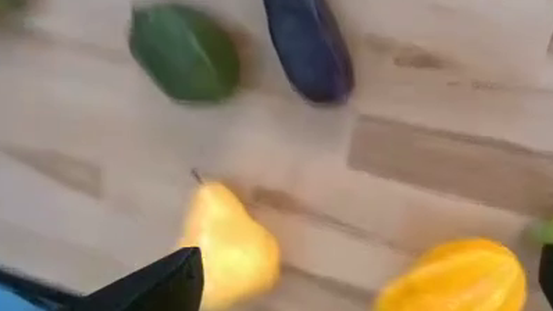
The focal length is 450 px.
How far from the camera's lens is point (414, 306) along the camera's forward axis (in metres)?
0.261

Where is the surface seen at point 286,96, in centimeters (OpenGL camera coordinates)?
(0.8, 4.0, -31.3)

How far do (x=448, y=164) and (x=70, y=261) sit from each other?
336 millimetres

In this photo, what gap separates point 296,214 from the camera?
0.333 m

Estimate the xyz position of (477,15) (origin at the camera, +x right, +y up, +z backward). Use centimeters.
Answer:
(12.0, 8.4, -26.2)

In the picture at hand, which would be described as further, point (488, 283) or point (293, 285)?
point (293, 285)

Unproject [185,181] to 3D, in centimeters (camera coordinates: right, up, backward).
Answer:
(-6.9, -2.0, -35.7)

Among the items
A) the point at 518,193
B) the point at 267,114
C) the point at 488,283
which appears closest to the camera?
the point at 488,283

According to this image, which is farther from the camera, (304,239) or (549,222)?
(304,239)

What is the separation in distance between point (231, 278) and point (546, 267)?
0.722ft

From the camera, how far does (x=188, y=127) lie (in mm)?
344

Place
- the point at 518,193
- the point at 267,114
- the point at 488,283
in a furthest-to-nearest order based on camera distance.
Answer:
1. the point at 267,114
2. the point at 518,193
3. the point at 488,283

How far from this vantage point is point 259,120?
324 mm

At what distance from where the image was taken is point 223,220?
0.309 metres

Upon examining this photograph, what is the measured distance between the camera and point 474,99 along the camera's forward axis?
0.273 meters

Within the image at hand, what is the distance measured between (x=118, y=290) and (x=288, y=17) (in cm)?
21.4

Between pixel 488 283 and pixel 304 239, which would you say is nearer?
pixel 488 283

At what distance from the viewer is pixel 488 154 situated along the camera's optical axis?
278 mm

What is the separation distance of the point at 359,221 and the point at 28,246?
12.04 inches

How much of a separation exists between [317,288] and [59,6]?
283 mm

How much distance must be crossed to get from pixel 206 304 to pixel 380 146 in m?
0.156

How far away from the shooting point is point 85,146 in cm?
38.0

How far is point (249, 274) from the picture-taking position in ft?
0.956
